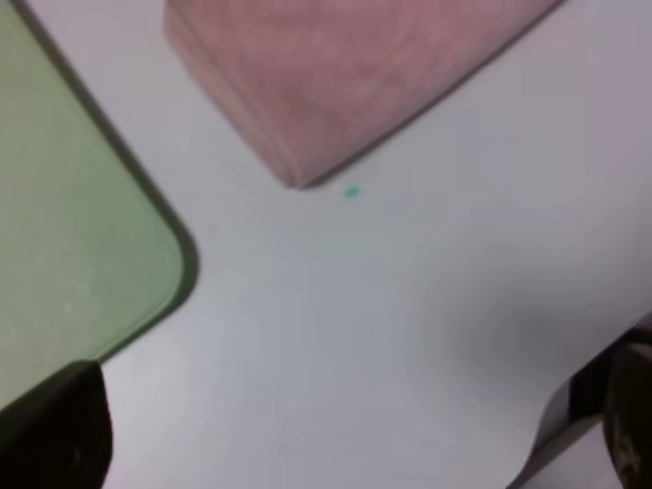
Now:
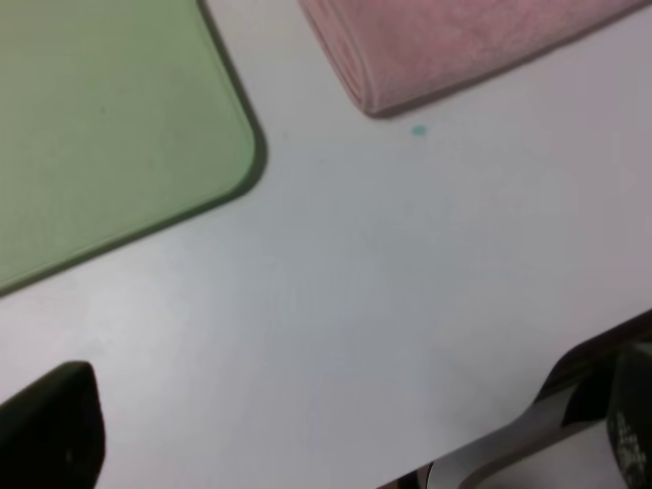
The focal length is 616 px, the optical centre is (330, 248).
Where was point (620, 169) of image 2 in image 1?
[574, 186]
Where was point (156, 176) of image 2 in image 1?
[84, 306]
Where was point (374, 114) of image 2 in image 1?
[303, 187]
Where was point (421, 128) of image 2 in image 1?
[352, 188]
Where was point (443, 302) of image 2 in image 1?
[421, 369]
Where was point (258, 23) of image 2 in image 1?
[155, 113]
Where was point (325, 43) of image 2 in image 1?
[232, 121]
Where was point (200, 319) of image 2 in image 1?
[168, 448]
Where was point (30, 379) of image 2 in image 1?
out of view
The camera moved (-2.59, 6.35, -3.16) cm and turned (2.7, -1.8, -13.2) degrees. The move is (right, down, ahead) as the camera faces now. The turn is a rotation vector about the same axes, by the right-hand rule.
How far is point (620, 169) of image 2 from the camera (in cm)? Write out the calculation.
In image 1: (574, 186)
Lens distortion: small
With the camera's turn undone = (574, 186) rotated by (-2.7, 1.8, 13.2) degrees = (601, 275)
Disparity in y = 275 − 169 = 106 px
Pixels from centre = 275 − 248 = 27 px
Depth = (focal length × move down − pixels from centre × move ahead) / disparity = (616 × 6.35 − 27 × (-3.16)) / 106 = (3911.6 − (-85.32)) / 106 = 3996.92 / 106 = 37.7 cm
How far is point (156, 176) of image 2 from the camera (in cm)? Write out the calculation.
In image 1: (84, 306)
Lens distortion: small
With the camera's turn undone = (84, 306) rotated by (-2.7, 1.8, 13.2) degrees = (95, 279)
Disparity in y = 279 − 176 = 103 px
Pixels from centre = 279 − 248 = 31 px
Depth = (focal length × move down − pixels from centre × move ahead) / disparity = (616 × 6.35 − 31 × (-3.16)) / 103 = (3911.6 − (-97.96)) / 103 = 4009.56 / 103 = 38.9 cm
